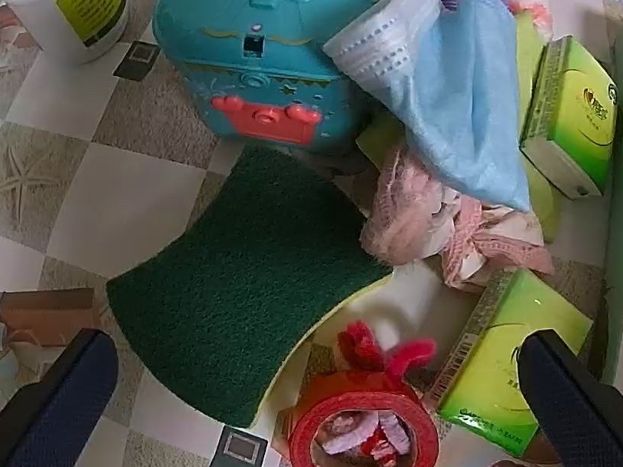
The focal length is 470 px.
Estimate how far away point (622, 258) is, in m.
0.172
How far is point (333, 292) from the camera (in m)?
0.167
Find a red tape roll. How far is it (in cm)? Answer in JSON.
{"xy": [362, 445], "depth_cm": 15.9}
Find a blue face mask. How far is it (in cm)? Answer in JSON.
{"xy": [440, 83], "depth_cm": 12.3}
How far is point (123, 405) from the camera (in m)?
0.179
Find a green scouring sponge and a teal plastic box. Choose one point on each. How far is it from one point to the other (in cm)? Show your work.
Green scouring sponge: at (242, 278), depth ≈ 16.6 cm
Teal plastic box: at (273, 17), depth ≈ 13.7 cm
Difference across the image ≈ 8.5 cm
Depth difference = 16.6 - 13.7 = 2.9 cm
Distance = √(difference across the image² + depth difference²) = √(8.5² + 2.9²) = 9.0 cm
